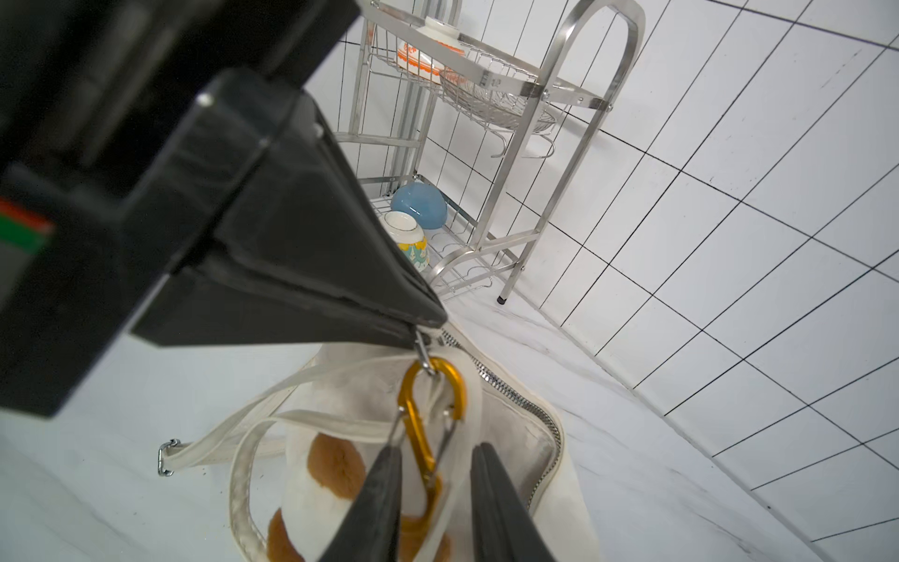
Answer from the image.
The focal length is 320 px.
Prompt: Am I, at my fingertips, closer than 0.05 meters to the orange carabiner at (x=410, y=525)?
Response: yes

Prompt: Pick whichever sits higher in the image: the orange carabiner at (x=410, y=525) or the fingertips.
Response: the fingertips

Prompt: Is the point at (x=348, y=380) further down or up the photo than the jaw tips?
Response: up

